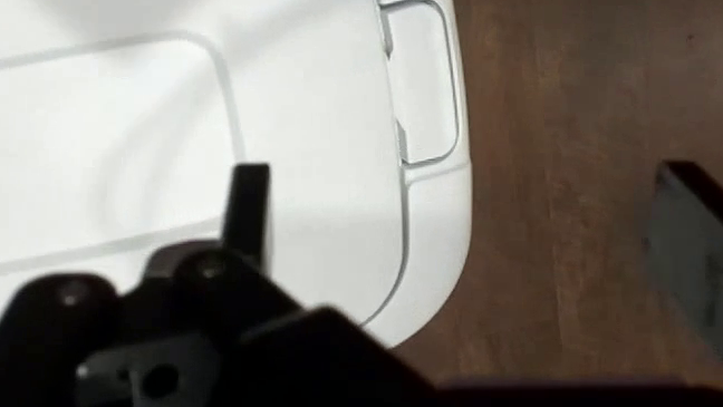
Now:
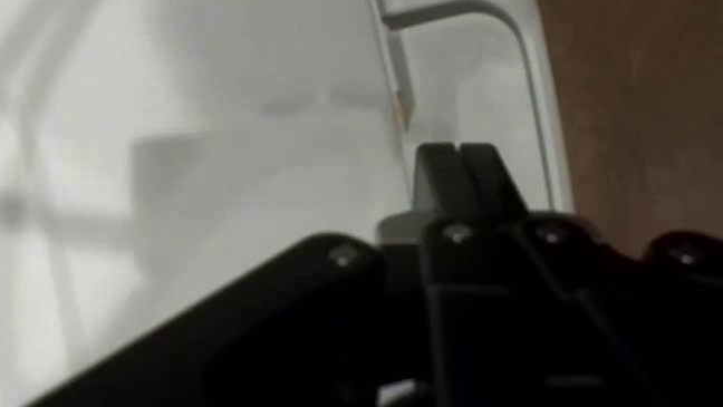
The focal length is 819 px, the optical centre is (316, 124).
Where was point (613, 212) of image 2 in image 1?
[509, 83]
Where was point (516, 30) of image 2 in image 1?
[441, 13]
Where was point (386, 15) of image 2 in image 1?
[381, 5]
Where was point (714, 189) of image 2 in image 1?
[585, 63]
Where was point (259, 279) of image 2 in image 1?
on the gripper
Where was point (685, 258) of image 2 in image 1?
on the gripper
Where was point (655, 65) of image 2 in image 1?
out of view
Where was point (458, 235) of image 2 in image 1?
on the gripper
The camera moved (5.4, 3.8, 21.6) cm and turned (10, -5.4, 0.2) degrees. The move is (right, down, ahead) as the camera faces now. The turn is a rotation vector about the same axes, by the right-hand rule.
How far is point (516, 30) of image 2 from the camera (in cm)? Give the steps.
Same point in image 1: (441, 13)
Lens distortion: small
With the camera's turn undone = (441, 13) rotated by (-10, 5.4, -0.2) degrees = (520, 155)
Disparity in y = 155 - 30 = 125 px
Pixels from centre = 155 - 124 = 31 px
Depth = (focal length × move down - pixels from centre × move ahead) / disparity = (819 × 3.8 - 31 × 21.6) / 125 = (3112.2 - 669.6) / 125 = 2442.6 / 125 = 19.5 cm
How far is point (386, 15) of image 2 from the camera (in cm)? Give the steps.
Same point in image 1: (381, 5)
Lens distortion: small
With the camera's turn undone = (381, 5) rotated by (-10, 5.4, -0.2) degrees = (458, 148)
Disparity in y = 148 - 15 = 133 px
Pixels from centre = 148 - 124 = 24 px
Depth = (focal length × move down - pixels from centre × move ahead) / disparity = (819 × 3.8 - 24 × 21.6) / 133 = (3112.2 - 518.4) / 133 = 2593.8 / 133 = 19.5 cm
